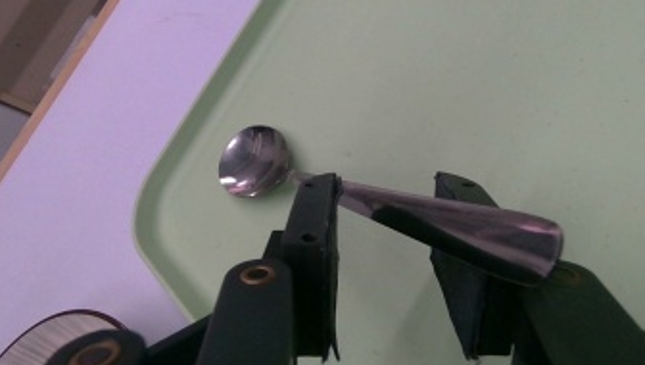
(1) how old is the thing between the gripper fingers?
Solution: Can't tell from a photo.
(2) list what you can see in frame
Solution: A shiny metal spoon, a green tray, black gripper fingers, and part of a round, pale striped thing with a dark rim at the bottom left.
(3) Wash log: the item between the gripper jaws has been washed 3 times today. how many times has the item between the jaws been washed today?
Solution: It has been washed 3 times today, per the wash log.
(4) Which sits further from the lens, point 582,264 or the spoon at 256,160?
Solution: The spoon at 256,160
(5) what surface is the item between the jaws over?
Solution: It's over a pale green tray with a raised rim, on a light purple surface.
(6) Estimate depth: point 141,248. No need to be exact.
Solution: ~213 mm
